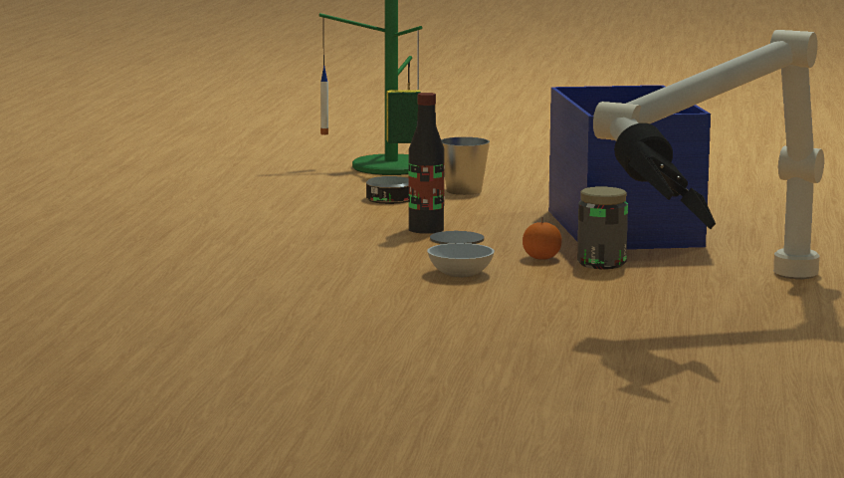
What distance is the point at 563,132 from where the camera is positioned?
3.41m

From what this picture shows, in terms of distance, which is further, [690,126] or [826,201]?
[826,201]

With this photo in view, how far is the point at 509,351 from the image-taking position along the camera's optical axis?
270.8cm

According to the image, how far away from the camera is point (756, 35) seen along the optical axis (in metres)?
5.89

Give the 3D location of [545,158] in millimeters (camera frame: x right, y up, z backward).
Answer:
(247, 159, -4029)

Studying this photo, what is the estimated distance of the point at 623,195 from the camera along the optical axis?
313.5 cm

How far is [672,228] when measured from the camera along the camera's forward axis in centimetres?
328.1

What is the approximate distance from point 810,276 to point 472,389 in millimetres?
778

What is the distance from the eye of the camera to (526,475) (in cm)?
223.4

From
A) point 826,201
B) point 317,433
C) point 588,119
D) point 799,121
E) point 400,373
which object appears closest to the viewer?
point 317,433

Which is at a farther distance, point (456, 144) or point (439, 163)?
point (456, 144)

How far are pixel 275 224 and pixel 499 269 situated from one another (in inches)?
18.93

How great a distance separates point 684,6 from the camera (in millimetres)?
6583

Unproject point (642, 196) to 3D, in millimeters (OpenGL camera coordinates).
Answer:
(355, 68, -3262)

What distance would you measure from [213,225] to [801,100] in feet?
3.38

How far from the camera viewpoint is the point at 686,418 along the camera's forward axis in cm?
243.1

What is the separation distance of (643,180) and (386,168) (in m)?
1.13
